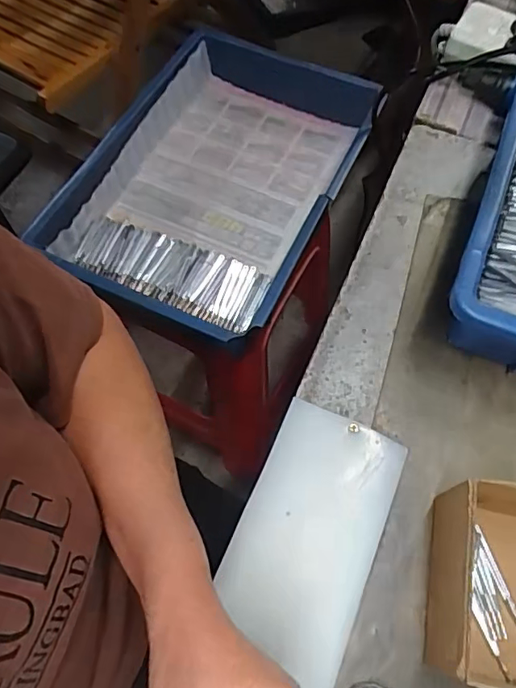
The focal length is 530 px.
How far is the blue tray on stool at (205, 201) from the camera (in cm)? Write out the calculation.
Edge pixels: (270, 53), (127, 303)
True size parallel to the image plane: about 36.0 cm
Apparent size = sqrt((270 - 127)^2 + (303 - 53)^2) = 288 px
Distance = focal length * true size / apparent size = 530 * 36.0 / 288 = 66.2 cm
